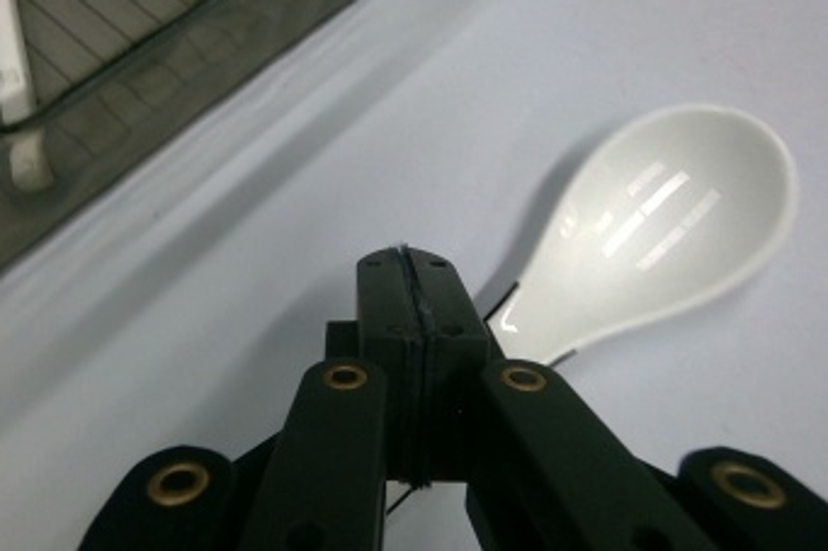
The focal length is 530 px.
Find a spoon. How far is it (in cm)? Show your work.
Location: (673, 212)
Endpoints: (595, 151), (675, 312)
Apparent size = √((675 − 595)² + (312 − 151)²) = 180 px
Actual size ≈ 4.5 cm
Depth = focal length × actual size / apparent size = 530 × 4.5 / 180 = 13.2 cm
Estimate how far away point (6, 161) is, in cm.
10.5
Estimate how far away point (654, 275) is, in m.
0.13
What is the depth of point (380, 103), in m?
0.15
